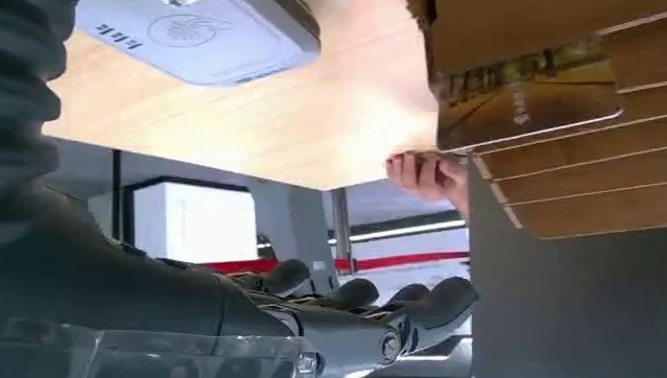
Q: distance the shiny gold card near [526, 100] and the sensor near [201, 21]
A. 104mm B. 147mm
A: B
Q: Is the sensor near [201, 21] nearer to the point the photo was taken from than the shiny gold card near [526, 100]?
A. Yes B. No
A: B
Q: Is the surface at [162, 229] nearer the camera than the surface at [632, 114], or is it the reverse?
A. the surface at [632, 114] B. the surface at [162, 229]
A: A
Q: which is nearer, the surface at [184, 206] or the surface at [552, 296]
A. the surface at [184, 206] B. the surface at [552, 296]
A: B
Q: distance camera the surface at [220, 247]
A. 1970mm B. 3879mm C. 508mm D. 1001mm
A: B
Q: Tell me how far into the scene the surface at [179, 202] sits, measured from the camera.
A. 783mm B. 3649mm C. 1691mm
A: B
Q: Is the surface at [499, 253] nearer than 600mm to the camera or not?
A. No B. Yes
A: B
